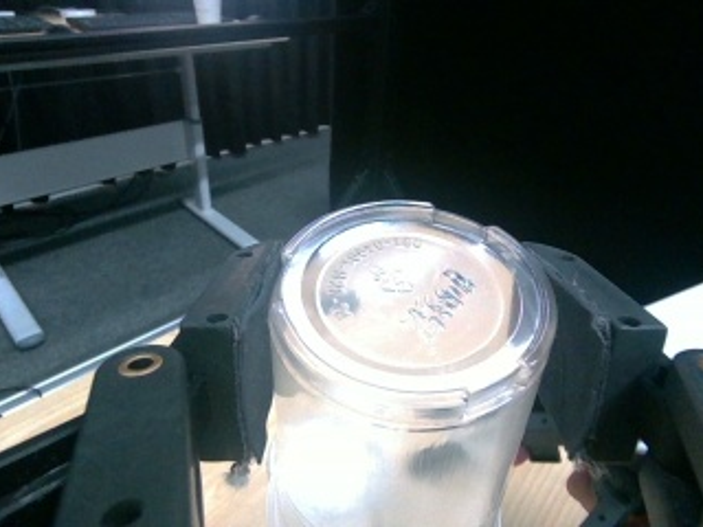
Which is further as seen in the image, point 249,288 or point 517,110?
point 517,110

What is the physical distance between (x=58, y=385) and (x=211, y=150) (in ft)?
4.82

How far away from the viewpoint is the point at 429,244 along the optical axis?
9.7cm

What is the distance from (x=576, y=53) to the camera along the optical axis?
1087 millimetres

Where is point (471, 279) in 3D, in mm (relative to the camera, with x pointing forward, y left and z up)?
(91, -23, -3)

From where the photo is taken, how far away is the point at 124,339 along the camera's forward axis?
1.33 meters

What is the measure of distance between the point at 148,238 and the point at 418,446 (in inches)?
73.22

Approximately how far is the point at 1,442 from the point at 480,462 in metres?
0.46

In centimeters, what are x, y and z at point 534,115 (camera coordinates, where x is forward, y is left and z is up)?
(119.3, -46.2, 37.3)

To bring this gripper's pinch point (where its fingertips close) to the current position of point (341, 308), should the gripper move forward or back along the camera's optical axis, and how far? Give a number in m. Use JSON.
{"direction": "back", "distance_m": 0.027}

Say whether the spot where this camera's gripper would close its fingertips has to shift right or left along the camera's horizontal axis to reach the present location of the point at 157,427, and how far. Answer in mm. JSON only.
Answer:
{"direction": "left", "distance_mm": 34}

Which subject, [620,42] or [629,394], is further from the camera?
[620,42]

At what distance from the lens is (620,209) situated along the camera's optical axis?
1.10 m

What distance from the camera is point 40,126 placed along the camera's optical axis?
5.697 feet

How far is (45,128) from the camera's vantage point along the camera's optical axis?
175.3 cm

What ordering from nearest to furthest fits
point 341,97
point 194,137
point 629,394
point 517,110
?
point 629,394, point 517,110, point 341,97, point 194,137

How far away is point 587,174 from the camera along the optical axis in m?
1.13

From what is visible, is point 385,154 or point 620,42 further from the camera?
point 385,154

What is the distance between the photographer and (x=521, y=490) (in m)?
0.39

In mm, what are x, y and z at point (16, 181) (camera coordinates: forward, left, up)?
(1423, 999, 246)

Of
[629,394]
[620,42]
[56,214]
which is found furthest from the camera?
[56,214]

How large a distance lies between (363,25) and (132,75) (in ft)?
3.35

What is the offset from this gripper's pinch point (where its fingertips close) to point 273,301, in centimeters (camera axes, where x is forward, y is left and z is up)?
(-2.6, 2.5, 0.1)

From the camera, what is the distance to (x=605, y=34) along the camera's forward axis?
3.397ft

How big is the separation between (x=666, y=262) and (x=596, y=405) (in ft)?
3.87

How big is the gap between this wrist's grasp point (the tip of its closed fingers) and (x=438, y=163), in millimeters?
1412

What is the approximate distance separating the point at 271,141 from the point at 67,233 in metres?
1.18
